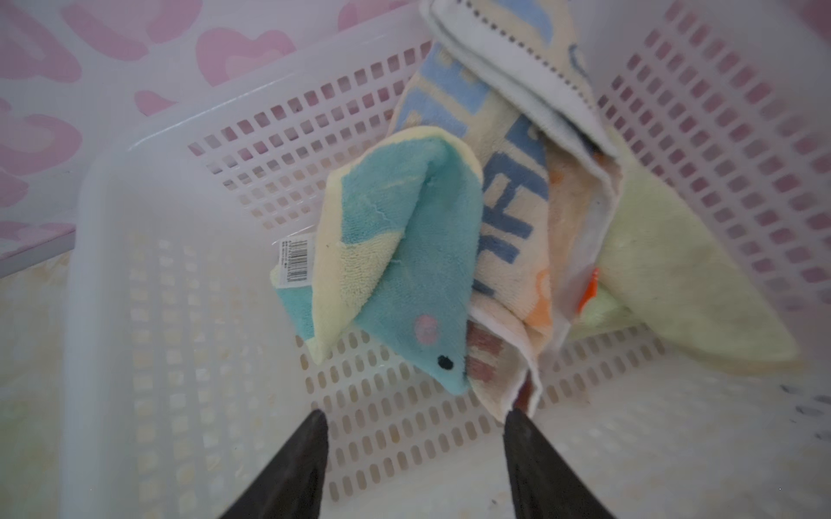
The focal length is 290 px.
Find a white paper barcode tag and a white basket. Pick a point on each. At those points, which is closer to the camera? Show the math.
White paper barcode tag: at (295, 260), depth ≈ 17.5 cm
White basket: at (194, 384), depth ≈ 14.6 cm
Compare the depths: 14.6 < 17.5
Answer: white basket
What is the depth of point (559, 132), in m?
0.154
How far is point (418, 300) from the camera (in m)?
0.150
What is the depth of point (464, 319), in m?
0.142
